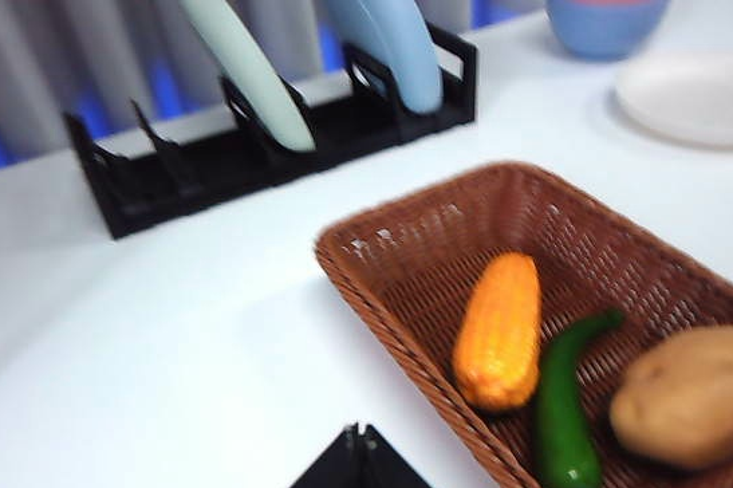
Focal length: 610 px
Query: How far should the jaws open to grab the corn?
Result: 4.5 centimetres
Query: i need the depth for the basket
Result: 47.6 centimetres
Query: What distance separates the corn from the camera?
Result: 33.7 centimetres
